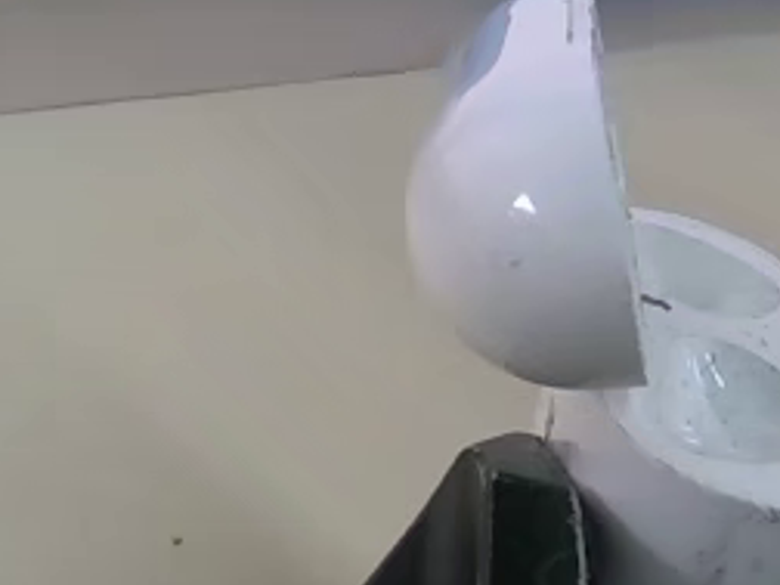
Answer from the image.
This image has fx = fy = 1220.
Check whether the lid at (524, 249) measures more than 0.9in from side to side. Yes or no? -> No
